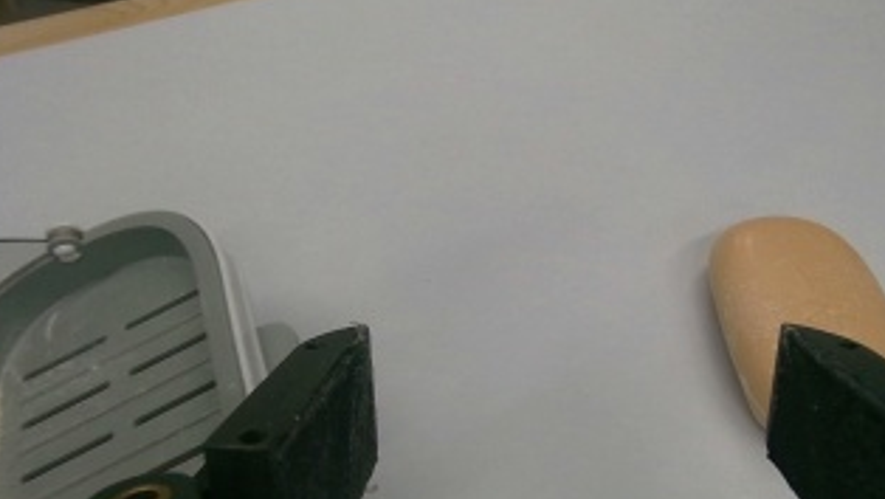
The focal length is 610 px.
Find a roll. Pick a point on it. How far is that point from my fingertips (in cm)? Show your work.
Where the fingertips would meet: at (562, 370), depth ≈ 11.4 cm
Roll: at (796, 294), depth ≈ 20.0 cm
Forward = object depth - fingertip depth = 20.0 - 11.4 = 8.6 cm
Right of the fingertips ≈ 8.4 cm
Down from the fingertips ≈ -1.9 cm
Distance = sqrt(forward^2 + right^2 + down^2) = sqrt(8.6^2 + 8.4^2 + (-1.9)^2) = 12.2 cm
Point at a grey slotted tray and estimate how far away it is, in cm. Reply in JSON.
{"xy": [83, 396], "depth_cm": 16.6}
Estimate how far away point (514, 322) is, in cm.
22.0
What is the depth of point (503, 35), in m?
0.327
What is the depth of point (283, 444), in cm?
6.7
